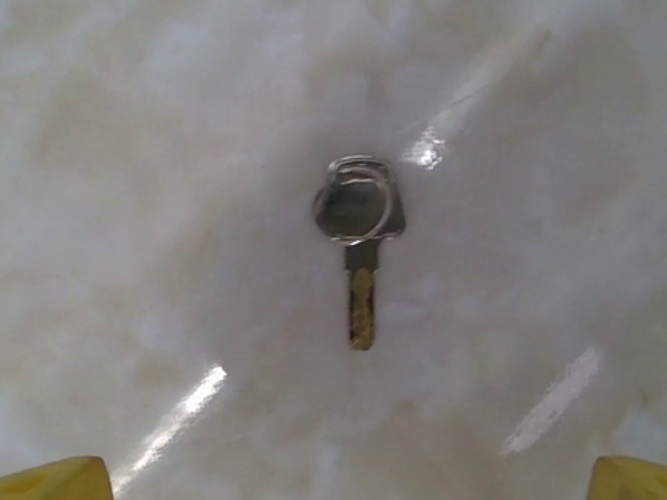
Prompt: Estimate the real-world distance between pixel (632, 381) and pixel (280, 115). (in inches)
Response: Approximately 4.8 in.

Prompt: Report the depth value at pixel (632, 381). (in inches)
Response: Somewhere near 6.1 in.

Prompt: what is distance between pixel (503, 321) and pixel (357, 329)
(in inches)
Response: Close to 1.6 in.

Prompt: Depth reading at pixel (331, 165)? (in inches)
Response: It's roughly 6.1 in from the lens.

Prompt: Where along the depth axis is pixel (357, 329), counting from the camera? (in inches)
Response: The camera is 6.2 in from pixel (357, 329).

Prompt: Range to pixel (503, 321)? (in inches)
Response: Somewhere near 6.1 in.

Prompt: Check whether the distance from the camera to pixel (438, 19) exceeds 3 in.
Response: Yes

